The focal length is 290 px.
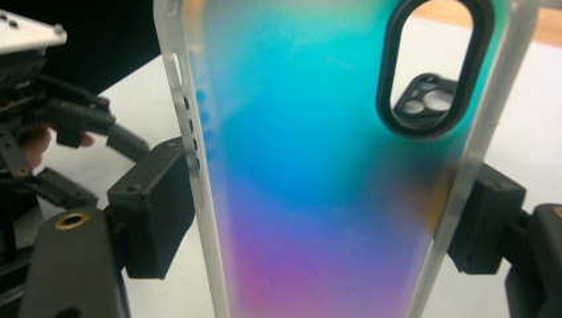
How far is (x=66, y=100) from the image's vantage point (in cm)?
24.3

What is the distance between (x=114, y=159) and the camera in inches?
13.75

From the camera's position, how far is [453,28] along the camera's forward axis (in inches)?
13.55

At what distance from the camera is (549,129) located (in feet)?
0.774

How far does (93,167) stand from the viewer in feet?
1.149

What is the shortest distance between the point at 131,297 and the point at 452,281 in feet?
0.803

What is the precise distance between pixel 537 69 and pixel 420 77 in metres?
0.106

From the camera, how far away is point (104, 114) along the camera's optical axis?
9.84 inches

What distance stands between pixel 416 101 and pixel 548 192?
0.403ft

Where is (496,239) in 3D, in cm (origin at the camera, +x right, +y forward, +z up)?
(5.7, 7.5, -2.1)

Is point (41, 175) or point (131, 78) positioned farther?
point (131, 78)

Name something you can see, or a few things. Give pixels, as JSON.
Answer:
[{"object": "case", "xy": [318, 133]}]

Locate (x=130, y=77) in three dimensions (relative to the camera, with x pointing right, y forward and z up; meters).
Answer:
(-0.244, 0.467, 0.132)

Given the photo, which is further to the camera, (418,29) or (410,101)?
(418,29)

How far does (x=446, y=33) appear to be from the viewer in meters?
0.342

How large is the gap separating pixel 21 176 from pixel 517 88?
0.408 m

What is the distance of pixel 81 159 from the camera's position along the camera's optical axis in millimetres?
366

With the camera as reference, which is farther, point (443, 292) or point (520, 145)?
point (520, 145)
